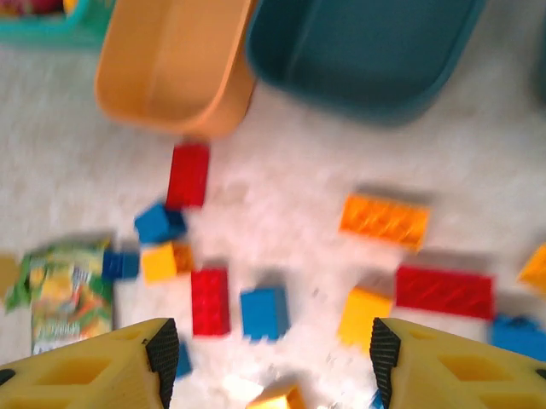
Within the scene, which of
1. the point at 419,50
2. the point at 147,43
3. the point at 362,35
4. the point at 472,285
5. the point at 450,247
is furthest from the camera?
the point at 147,43

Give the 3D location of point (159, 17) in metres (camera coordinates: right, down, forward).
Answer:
(-0.132, -0.221, 0.384)

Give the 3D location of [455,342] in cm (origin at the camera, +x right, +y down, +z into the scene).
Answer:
(4.0, 3.0, 7.3)

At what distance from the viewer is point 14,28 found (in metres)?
0.351

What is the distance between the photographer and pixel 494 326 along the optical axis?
0.707 ft

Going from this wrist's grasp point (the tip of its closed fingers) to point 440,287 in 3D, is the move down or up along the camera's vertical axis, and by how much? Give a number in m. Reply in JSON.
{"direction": "down", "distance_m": 0.021}

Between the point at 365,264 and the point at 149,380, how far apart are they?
0.764 feet

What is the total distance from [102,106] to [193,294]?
8.13 inches

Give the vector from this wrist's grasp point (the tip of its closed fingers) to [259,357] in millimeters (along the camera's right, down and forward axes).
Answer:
(-13, 102, 214)

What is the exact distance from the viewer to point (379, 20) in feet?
0.981

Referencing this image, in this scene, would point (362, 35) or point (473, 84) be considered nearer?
point (473, 84)

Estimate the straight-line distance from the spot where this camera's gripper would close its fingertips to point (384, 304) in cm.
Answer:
17.3

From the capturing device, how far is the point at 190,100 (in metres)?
0.370

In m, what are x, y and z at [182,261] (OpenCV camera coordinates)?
(-0.090, 0.052, 0.331)

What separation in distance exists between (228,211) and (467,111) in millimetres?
228

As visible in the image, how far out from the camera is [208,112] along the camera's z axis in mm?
280

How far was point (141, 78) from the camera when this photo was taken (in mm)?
379

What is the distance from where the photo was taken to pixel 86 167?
42.7cm

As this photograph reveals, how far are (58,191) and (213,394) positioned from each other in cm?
32.9

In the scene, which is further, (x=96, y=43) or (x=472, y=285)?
(x=96, y=43)

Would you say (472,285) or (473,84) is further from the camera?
(473,84)

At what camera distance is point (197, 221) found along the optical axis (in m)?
0.351

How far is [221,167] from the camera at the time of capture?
0.348 m

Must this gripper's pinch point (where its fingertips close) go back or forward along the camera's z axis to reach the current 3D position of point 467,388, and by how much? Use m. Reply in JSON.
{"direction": "back", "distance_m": 0.036}

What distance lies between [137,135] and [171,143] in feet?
0.177

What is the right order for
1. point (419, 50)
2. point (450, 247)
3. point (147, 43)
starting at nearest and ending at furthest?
point (450, 247) < point (419, 50) < point (147, 43)

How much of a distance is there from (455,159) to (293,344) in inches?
8.12
